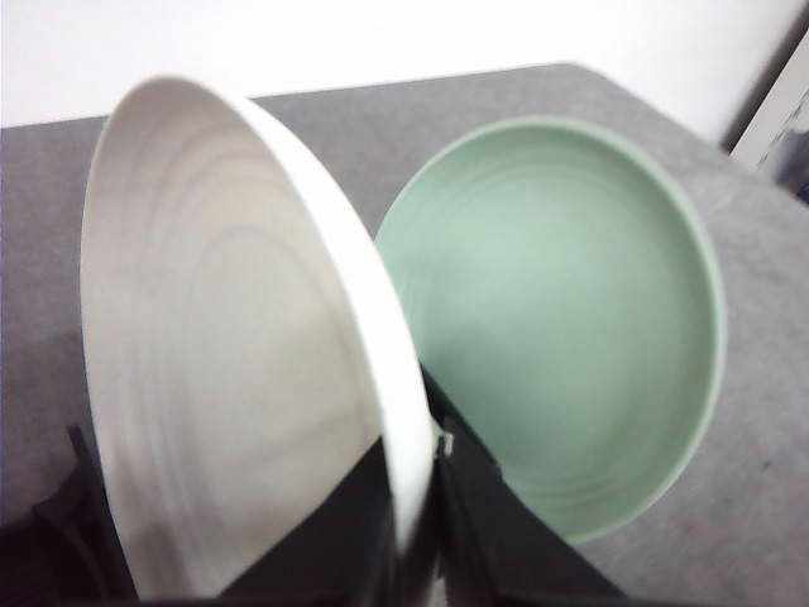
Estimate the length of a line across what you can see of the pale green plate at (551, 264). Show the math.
Actual span ~ 19.4 cm
Edges: (457, 142), (684, 465)
Span in the image = sqrt((684 - 457)**2 + (465 - 142)**2) = 395 px
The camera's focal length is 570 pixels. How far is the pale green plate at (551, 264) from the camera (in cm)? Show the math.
Distance from the camera = focal length * actual span / span in the image = 570 * 19.4 / 395 = 28.0 cm
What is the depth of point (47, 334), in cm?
34.9
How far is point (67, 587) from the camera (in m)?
0.252
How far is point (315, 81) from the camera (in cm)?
62.1
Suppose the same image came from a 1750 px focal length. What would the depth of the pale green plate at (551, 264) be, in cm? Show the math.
Distance from the camera = focal length * actual span / span in the image = 1750 * 19.4 / 395 = 85.9 cm
